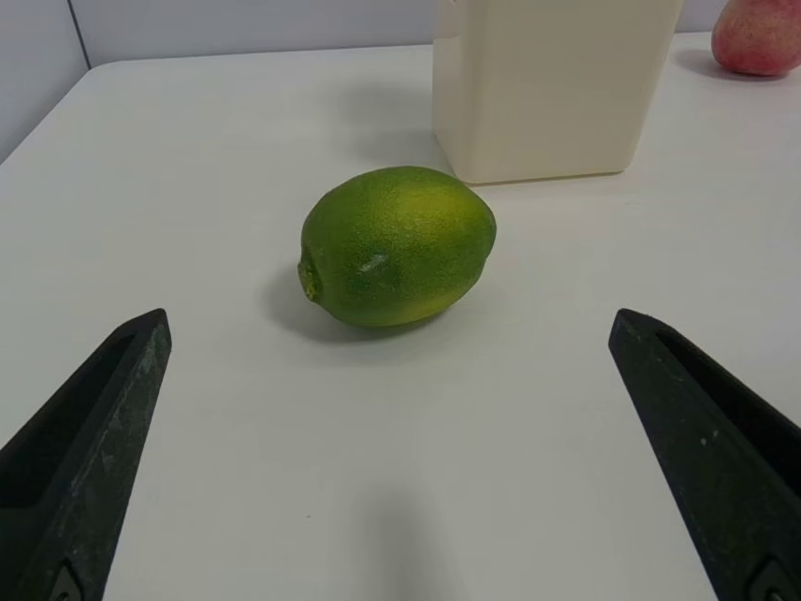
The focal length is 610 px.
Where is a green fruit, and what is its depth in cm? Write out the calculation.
Pixel: (398, 246)
Edges: (300, 247), (492, 247)
Apparent size = 492 - 300 = 192 px
Actual size: about 8.4 cm
Distance = focal length * actual size / apparent size = 610 * 8.4 / 192 = 26.7 cm
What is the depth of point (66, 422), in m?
0.091
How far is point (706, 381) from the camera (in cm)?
9.9
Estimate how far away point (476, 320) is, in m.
0.285
